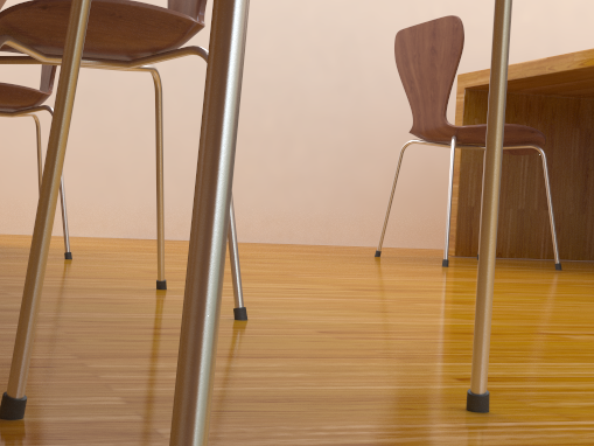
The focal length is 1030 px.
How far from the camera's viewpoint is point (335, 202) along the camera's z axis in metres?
3.98

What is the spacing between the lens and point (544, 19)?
14.1 feet

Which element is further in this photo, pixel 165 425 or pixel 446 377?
pixel 446 377

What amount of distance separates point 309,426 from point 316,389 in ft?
0.49

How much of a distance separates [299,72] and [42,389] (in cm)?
320

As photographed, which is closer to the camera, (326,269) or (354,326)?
(354,326)

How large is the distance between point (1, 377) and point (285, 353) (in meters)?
0.33

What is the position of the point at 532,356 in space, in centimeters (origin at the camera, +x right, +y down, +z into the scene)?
(25, 15, 115)

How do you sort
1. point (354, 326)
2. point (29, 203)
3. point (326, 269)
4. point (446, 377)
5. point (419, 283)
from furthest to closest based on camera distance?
1. point (29, 203)
2. point (326, 269)
3. point (419, 283)
4. point (354, 326)
5. point (446, 377)

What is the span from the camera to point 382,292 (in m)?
1.90

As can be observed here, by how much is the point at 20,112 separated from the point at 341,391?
5.88 ft

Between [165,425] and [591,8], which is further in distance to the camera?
[591,8]

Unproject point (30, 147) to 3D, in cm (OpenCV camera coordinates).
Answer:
(-93, -26, 354)

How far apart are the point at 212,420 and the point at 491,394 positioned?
29 centimetres

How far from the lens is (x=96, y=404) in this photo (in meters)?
0.74

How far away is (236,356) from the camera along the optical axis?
3.35 feet

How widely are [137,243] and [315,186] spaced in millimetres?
877

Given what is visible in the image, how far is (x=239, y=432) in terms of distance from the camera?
686 millimetres

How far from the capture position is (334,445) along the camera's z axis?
667mm

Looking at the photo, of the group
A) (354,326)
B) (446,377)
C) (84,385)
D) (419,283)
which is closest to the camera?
(84,385)

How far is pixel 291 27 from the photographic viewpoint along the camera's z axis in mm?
3892

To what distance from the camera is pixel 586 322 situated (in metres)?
1.56

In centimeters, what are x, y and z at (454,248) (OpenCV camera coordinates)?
(52, 8, 352)
